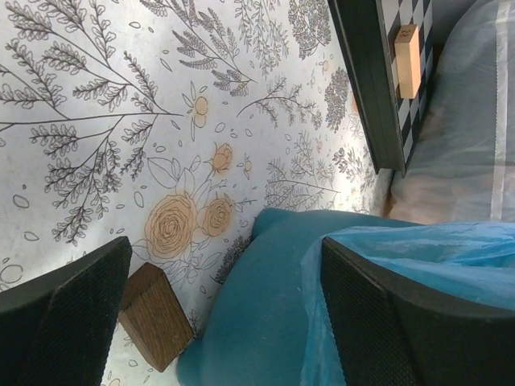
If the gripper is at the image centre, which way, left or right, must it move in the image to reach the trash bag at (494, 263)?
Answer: Right
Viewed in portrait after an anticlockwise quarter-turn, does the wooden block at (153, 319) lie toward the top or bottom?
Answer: Bottom
